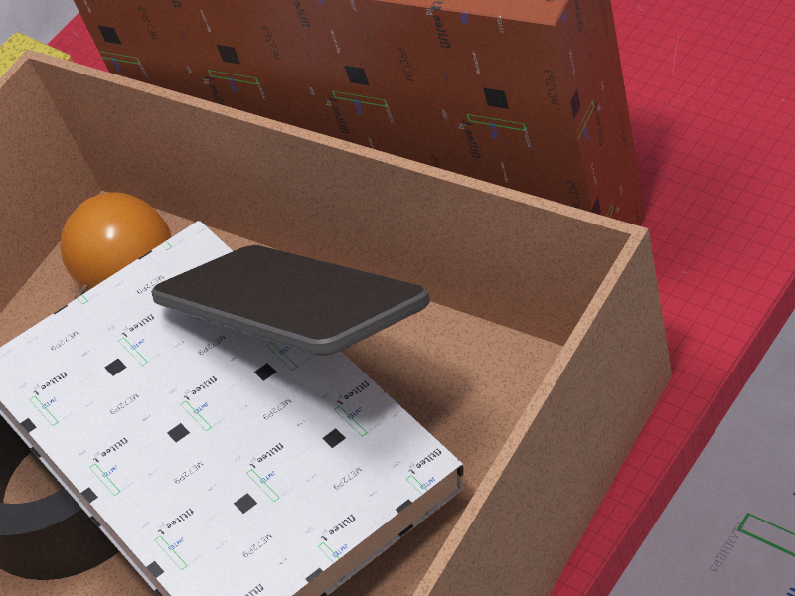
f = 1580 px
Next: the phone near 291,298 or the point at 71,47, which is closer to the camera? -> phone near 291,298
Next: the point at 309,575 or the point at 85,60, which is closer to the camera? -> point at 309,575
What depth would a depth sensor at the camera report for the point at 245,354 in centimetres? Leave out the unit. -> 82
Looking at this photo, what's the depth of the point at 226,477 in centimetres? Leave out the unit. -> 77
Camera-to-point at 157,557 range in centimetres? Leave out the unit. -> 75
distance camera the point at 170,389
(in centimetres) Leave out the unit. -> 81
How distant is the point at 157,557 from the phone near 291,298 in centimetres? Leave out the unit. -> 14
